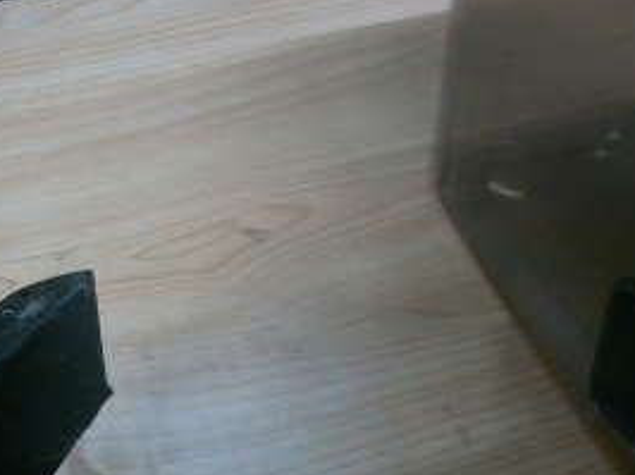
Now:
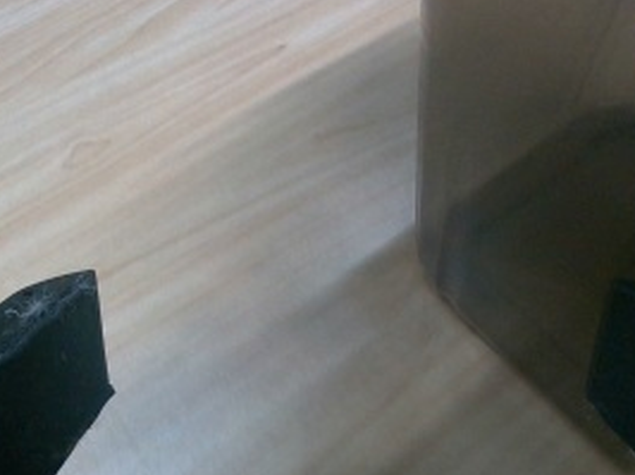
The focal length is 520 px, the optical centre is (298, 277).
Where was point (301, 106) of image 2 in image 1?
out of view
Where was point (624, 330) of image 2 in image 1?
on the gripper
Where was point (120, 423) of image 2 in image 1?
out of view
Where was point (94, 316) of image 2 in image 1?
on the gripper
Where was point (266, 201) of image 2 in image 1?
out of view
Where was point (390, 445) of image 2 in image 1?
out of view
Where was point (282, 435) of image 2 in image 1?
out of view
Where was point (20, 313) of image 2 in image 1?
on the gripper
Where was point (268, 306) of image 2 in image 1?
out of view
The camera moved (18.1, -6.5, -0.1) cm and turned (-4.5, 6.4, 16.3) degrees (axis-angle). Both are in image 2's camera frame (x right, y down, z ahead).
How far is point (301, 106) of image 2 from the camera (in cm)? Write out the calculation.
In image 1: out of view, so can't triangulate
Depth by eye ≈ 22.2 cm
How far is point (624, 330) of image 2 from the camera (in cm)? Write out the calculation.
In image 1: it moves with the camera, so can't triangulate
Depth by eye ≈ 7.8 cm
